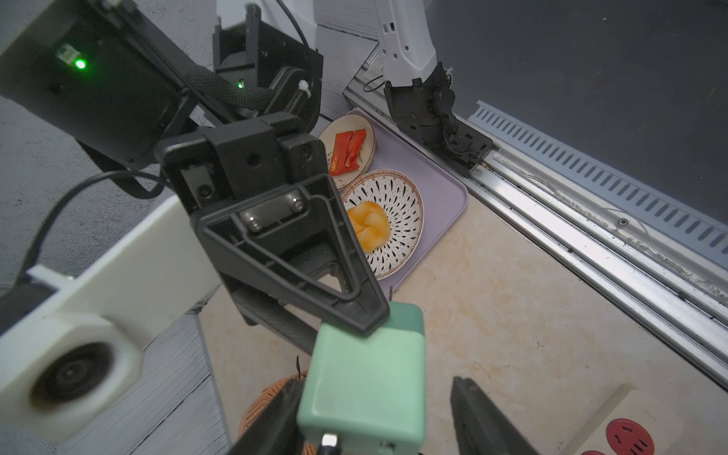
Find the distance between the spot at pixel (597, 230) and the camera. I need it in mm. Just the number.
333
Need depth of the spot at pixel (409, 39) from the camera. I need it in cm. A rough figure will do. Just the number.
31
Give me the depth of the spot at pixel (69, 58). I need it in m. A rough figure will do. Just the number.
0.12
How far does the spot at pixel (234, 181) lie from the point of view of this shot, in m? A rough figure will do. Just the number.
0.11
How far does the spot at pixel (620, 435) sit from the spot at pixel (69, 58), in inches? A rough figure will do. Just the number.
20
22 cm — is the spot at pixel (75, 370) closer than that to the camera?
Yes
